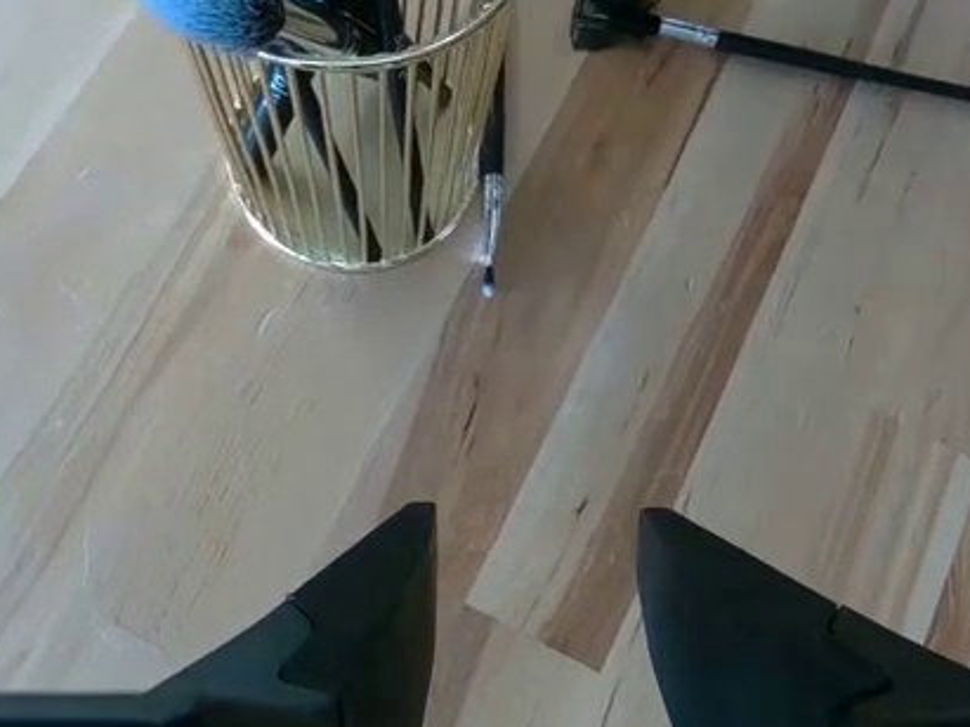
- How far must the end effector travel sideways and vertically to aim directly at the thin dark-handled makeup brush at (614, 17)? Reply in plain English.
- The end effector points straight at the thin dark-handled makeup brush at (614, 17) after shifting 3.4 cm right and 9.4 cm up.
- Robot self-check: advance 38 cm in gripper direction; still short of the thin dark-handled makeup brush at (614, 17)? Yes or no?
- no
